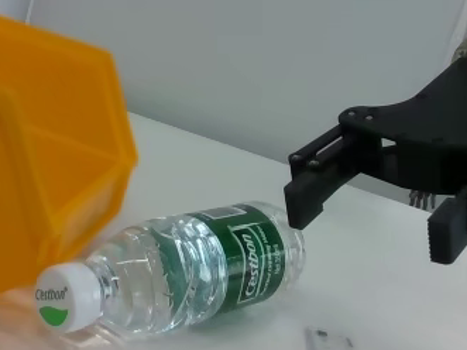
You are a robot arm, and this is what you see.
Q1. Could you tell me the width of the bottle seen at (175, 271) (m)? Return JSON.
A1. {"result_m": 0.059}

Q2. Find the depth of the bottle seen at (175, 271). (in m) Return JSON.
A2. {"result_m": 0.447}

